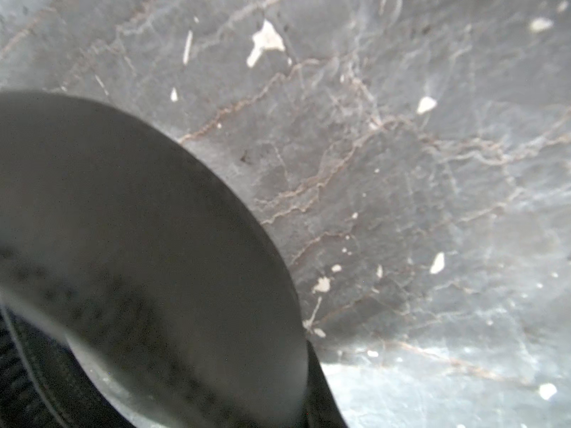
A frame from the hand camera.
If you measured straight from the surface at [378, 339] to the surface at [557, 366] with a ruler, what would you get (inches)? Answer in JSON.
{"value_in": 2.3}
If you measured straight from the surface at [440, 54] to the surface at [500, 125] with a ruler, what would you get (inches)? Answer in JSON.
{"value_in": 0.9}
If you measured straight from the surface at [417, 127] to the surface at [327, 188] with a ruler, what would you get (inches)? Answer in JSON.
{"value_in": 1.2}
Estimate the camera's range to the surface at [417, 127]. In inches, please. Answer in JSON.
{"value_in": 2.6}
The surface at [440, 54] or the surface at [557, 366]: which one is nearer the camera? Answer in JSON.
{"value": "surface at [440, 54]"}
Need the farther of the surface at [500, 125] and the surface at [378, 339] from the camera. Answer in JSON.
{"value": "surface at [378, 339]"}
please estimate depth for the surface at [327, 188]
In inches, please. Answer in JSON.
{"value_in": 3.0}
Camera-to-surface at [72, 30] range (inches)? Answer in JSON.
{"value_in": 2.9}
